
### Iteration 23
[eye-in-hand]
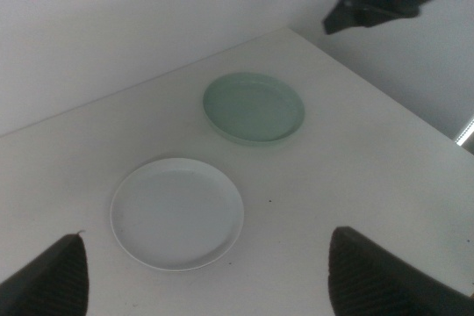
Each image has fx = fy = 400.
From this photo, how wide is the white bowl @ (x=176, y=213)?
The width of the white bowl @ (x=176, y=213) is 18.9cm.

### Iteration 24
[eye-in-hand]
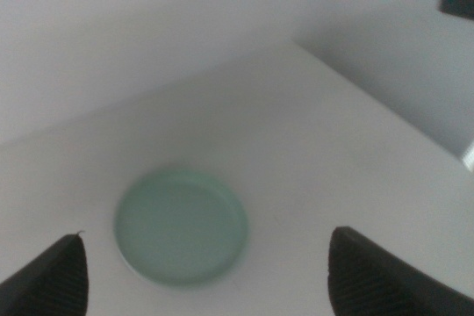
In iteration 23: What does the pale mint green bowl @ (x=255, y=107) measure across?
The pale mint green bowl @ (x=255, y=107) is roughly 18.1cm across.
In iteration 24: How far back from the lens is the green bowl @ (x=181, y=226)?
The z-distance from the camera to the green bowl @ (x=181, y=226) is 57.1cm.
